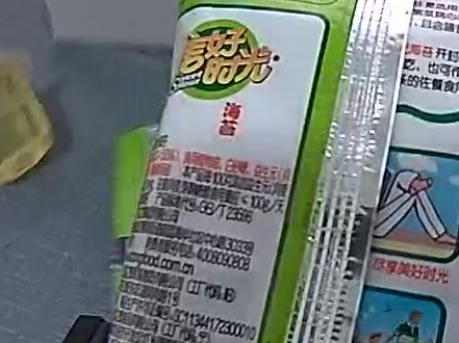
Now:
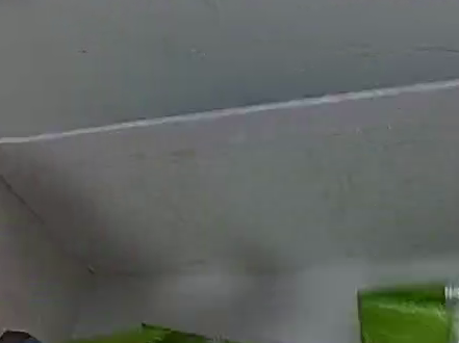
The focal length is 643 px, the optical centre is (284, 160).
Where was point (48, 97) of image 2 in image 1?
out of view
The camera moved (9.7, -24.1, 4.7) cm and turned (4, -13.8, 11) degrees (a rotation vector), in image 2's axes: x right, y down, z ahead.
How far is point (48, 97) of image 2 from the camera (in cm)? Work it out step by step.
Same point in image 1: out of view, so can't triangulate
Depth ≈ 59.9 cm
